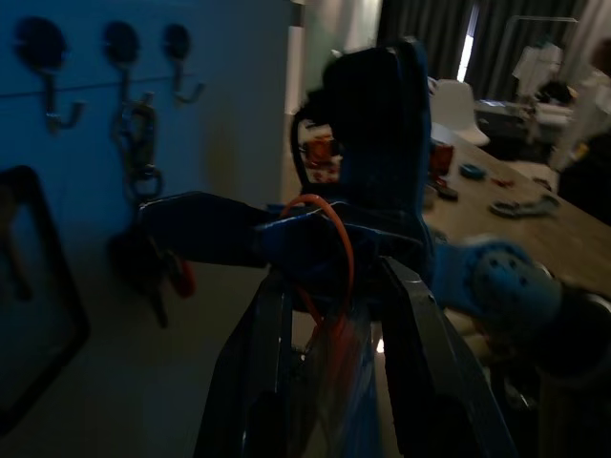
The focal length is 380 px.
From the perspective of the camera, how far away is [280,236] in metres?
0.095

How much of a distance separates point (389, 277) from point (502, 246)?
0.608 feet

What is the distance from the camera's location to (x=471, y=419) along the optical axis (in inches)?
2.42

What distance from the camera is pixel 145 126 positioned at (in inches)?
8.49

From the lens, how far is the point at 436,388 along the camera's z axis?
0.213ft

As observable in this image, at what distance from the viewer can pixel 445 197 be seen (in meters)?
0.808

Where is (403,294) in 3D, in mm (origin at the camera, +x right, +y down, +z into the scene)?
(23, 15, 87)

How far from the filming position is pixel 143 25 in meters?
0.200

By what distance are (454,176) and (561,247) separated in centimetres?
32.2

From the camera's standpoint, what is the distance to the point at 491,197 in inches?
32.25

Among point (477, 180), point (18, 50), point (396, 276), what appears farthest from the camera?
point (477, 180)

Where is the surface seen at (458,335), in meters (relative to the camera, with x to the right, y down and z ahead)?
(0.031, 0.021, 0.077)

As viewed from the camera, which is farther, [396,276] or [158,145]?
[158,145]

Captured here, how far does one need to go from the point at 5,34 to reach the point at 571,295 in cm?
34.2

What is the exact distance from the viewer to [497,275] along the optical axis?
0.237 m

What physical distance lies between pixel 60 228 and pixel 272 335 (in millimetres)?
161

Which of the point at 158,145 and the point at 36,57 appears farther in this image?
the point at 158,145

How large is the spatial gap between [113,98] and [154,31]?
47 millimetres

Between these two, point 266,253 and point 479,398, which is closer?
point 479,398

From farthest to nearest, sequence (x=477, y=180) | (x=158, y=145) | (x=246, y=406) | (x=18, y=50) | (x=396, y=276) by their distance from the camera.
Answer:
(x=477, y=180) > (x=158, y=145) > (x=18, y=50) > (x=396, y=276) > (x=246, y=406)

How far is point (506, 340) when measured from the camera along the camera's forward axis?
0.265 meters

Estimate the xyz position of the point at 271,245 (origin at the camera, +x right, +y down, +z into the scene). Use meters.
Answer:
(-0.008, 0.004, 0.094)

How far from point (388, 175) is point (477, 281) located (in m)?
0.099
